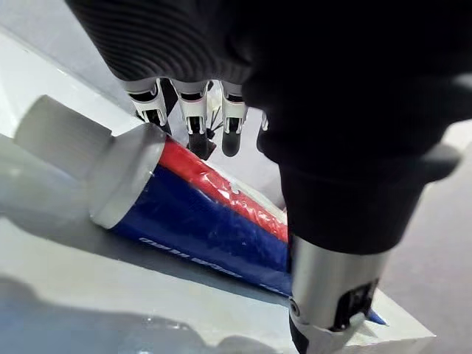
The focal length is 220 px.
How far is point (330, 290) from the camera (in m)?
0.070
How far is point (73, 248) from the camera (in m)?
0.085
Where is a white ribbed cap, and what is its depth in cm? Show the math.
Location: (53, 132)
Opposite edges: (48, 161), (76, 112)
Size in the image = √((76 − 48)² + (161 − 112)²) = 56 px
Real size ≈ 2.4 cm
Distance = focal length × real size ÷ size in the image = 220 × 2.4 ÷ 56 = 9.4 cm
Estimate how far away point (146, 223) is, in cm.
9.8
